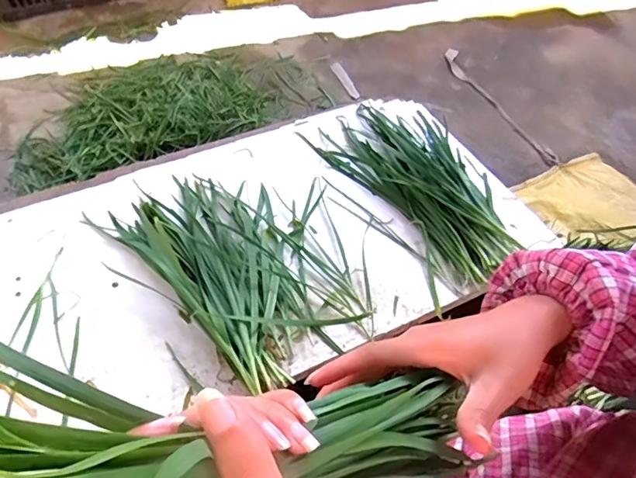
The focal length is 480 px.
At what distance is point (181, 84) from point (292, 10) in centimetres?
47.9

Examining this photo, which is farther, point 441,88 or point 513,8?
point 513,8

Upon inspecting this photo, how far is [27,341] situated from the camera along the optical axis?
1.702ft

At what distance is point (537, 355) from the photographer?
0.262 m

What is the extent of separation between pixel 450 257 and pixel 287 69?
88.2cm

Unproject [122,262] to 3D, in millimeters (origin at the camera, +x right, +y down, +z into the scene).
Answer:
(-237, 29, 588)

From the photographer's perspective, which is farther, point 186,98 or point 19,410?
point 186,98

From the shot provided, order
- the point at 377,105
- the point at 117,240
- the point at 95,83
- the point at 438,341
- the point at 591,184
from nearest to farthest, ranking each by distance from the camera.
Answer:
the point at 438,341 < the point at 117,240 < the point at 377,105 < the point at 591,184 < the point at 95,83

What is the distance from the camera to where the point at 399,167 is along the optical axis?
0.675m

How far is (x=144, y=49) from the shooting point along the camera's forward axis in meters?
1.327

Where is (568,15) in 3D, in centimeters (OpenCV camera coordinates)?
(79.9, -71.2, 154.4)

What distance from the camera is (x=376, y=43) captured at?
1382 millimetres

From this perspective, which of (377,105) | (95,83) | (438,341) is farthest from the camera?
(95,83)

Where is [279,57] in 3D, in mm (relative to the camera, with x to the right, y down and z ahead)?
(-106, -502, 1333)

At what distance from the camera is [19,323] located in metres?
0.532

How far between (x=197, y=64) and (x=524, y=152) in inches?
33.13

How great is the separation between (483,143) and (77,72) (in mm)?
1058

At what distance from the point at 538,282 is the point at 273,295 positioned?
1.060 ft

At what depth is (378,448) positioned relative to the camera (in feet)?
0.678

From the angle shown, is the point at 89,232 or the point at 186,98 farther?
the point at 186,98

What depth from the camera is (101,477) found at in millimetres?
130

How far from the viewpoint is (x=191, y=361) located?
0.517 metres

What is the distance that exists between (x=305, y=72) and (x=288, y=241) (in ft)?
2.654
